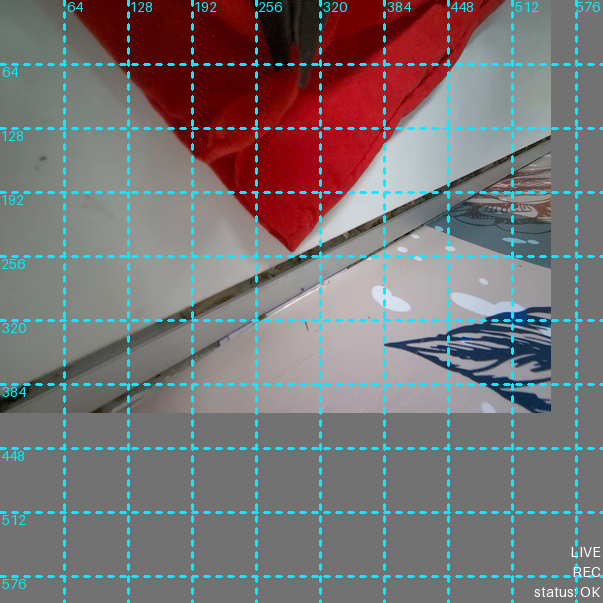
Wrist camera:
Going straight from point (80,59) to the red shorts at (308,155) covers 10.5cm.
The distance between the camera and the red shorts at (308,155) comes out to 13.6cm.
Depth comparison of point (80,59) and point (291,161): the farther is point (291,161).
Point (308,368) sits 13.1cm from the camera.
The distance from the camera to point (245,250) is 13.3cm.
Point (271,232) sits 13.6cm from the camera.
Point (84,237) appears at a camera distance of 10.3cm.
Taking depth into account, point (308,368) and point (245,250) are 7.3cm apart.
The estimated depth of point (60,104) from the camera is 9.5cm.
